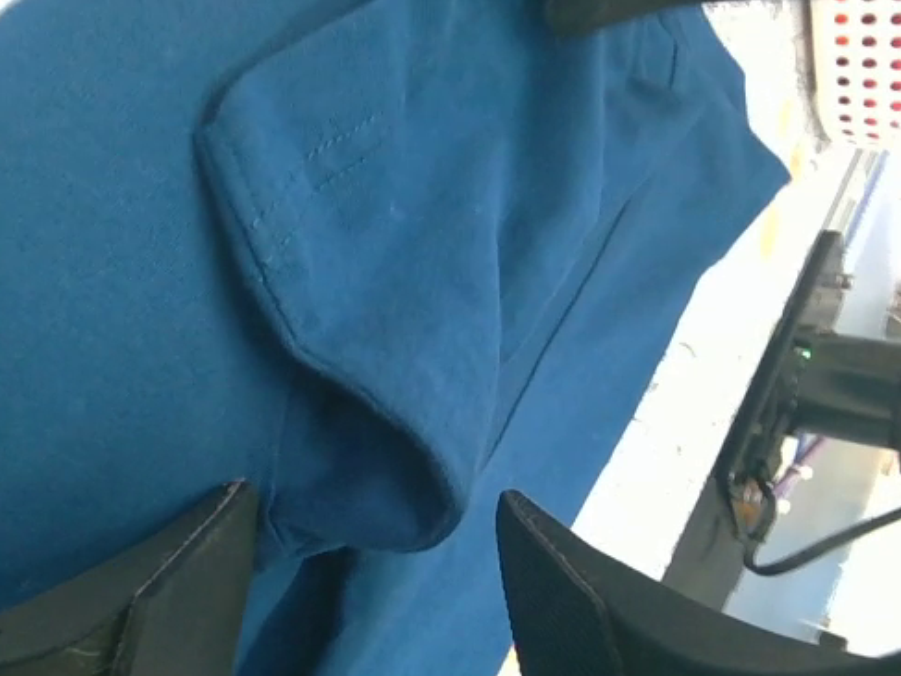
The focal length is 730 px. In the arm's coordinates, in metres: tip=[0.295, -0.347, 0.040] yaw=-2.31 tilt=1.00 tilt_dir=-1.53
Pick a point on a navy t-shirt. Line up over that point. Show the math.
Navy t-shirt: pixel (74, 334)
Spot straight below the gripper: (369, 501)
Offset right in the image ≈ -0.052 m
Offset up in the image ≈ 0.038 m
Image right, in the arm's axes = (cos(yaw), sin(yaw)) = (cos(-2.31), sin(-2.31)) = (-0.674, -0.739)
Image up, in the arm's axes = (-sin(yaw), cos(yaw)) = (0.739, -0.674)
Move = offset right × image right + offset up × image up = -0.052 × (-0.674, -0.739) + 0.038 × (0.739, -0.674) = (0.063, 0.013) m
Target = tip + move = (0.295, -0.347) + (0.063, 0.013) = (0.358, -0.334) m
Length of the move = √(0.063² + 0.013²) = 0.064 m
Lined up before the move (within 0.02 m)? 0.064 ≥ 0.02, so no
